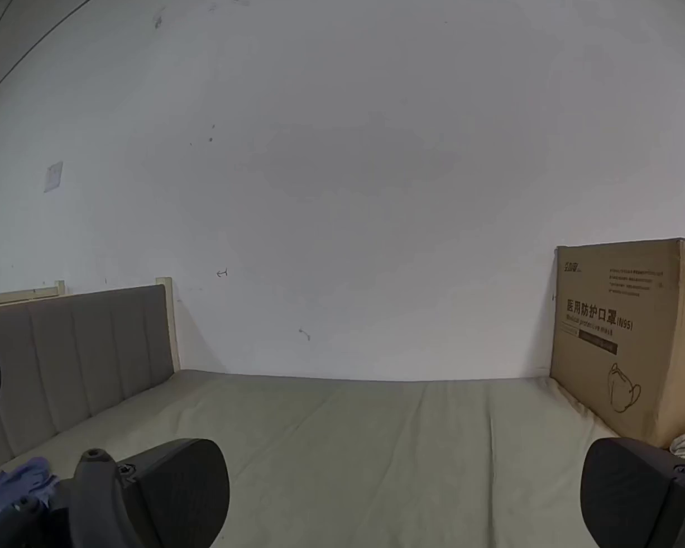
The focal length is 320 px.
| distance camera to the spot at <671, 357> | 38.4 centimeters |
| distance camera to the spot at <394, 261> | 107.5 centimeters |
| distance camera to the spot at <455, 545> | 32.7 centimeters |
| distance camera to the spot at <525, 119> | 96.3 centimeters |
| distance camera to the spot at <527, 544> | 29.1 centimeters |
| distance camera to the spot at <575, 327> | 81.4 centimeters |
